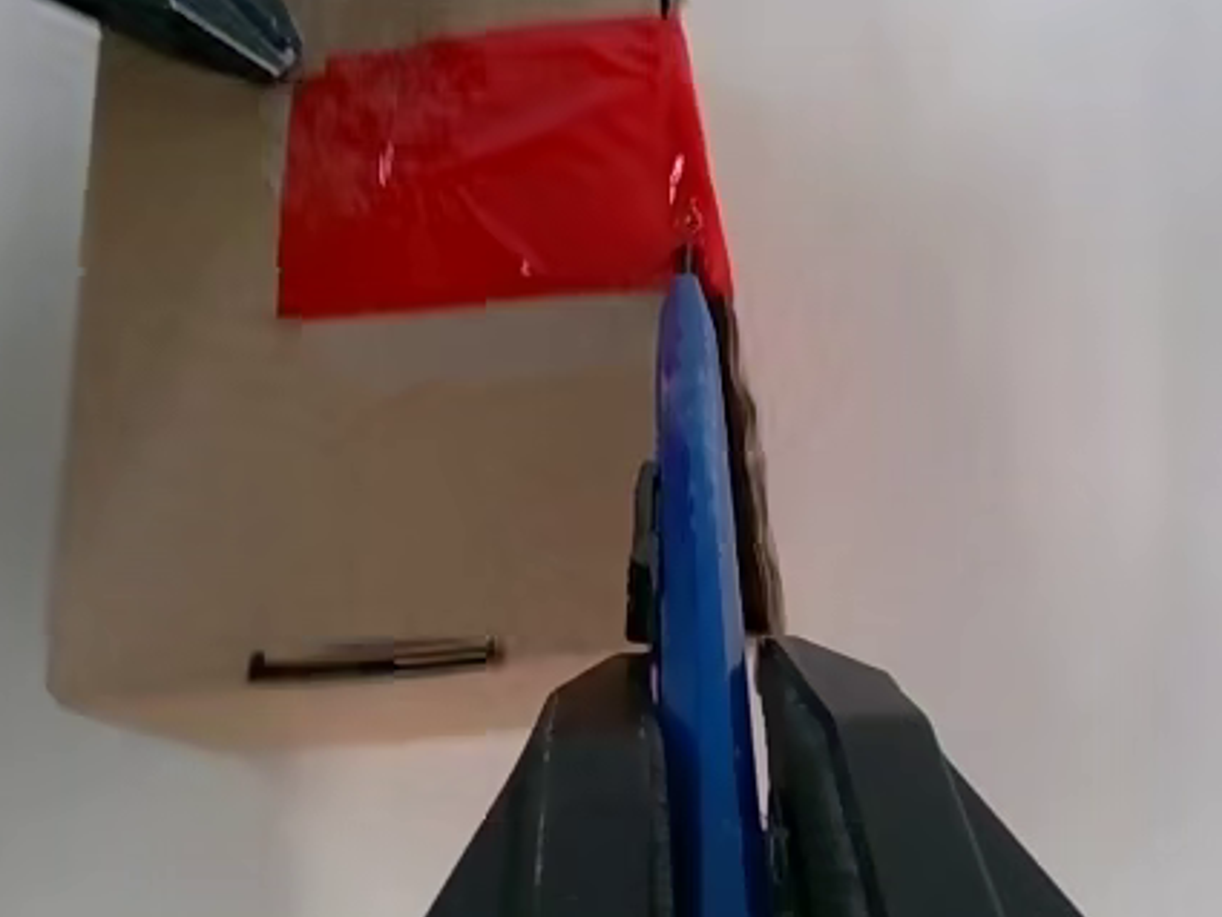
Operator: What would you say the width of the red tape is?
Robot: About 5.8 cm.
